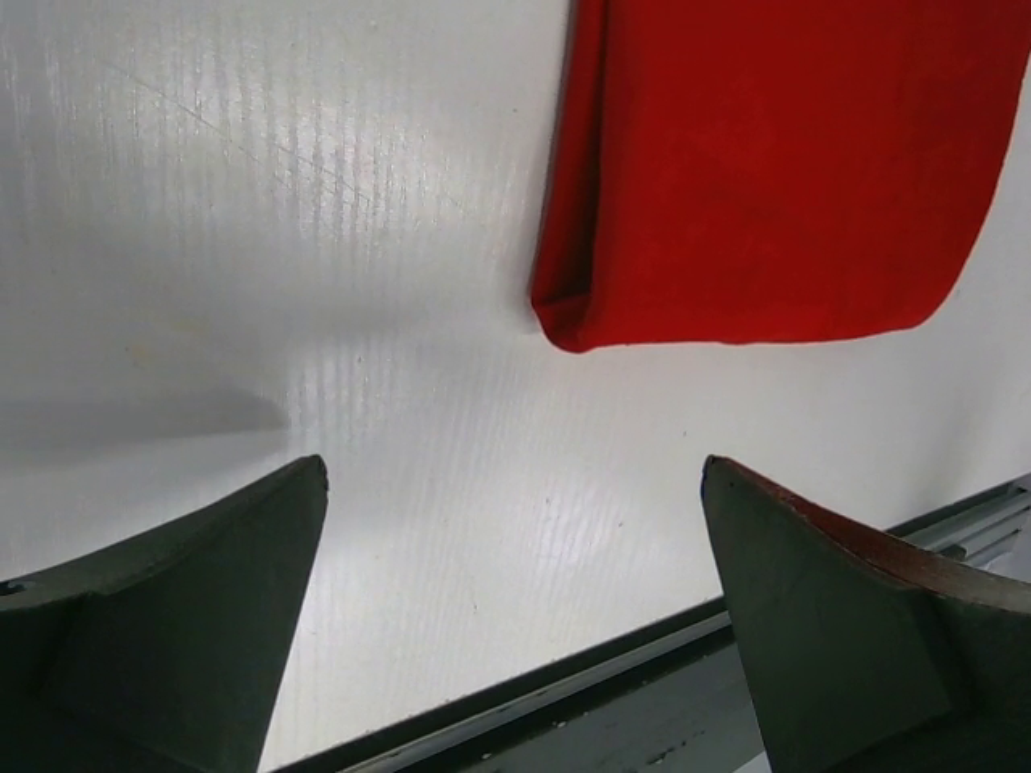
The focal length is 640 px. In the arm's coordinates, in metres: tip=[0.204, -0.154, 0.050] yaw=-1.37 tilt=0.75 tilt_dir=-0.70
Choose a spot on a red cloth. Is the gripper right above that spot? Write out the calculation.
Red cloth: pixel (775, 173)
Spot straight below the gripper: (420, 409)
Gap right in the image ≈ 0.125 m
Gap up in the image ≈ 0.057 m
Image right, in the arm's axes = (cos(yaw), sin(yaw)) = (cos(-1.37), sin(-1.37)) = (0.199, -0.980)
Image up, in the arm's axes = (-sin(yaw), cos(yaw)) = (0.980, 0.199)
Move = gap right × image right + gap up × image up = 0.125 × (0.199, -0.980) + 0.057 × (0.980, 0.199) = (0.081, -0.111) m
New position = tip + move = (0.204, -0.154) + (0.081, -0.111) = (0.285, -0.265) m
Length of the move = √(0.081² + (-0.111)²) = 0.137 m
Lined up (within 0.02 m)? 0.137 ≥ 0.02, so no
